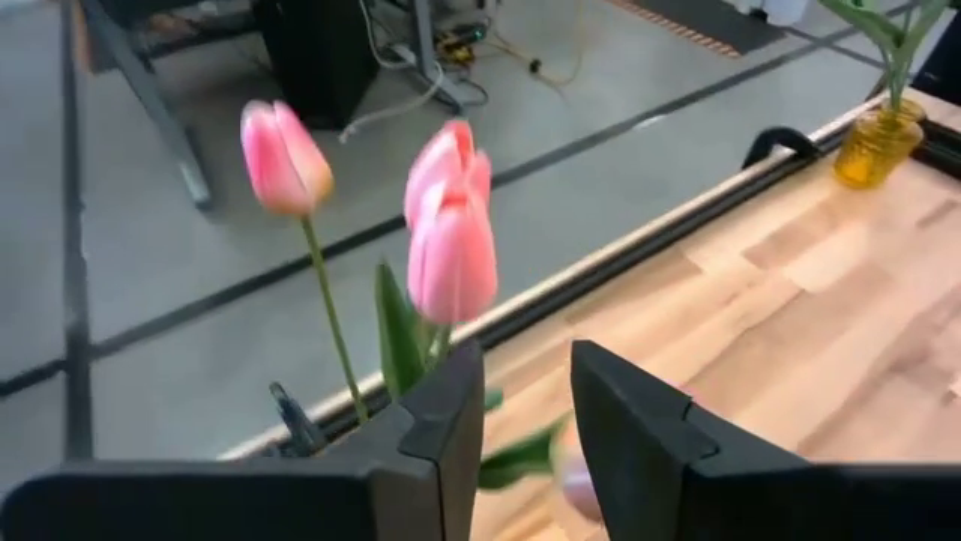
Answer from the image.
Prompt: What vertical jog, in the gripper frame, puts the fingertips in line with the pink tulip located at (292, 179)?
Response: 2.4 centimetres up

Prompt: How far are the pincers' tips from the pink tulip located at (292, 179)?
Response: 14.1 centimetres

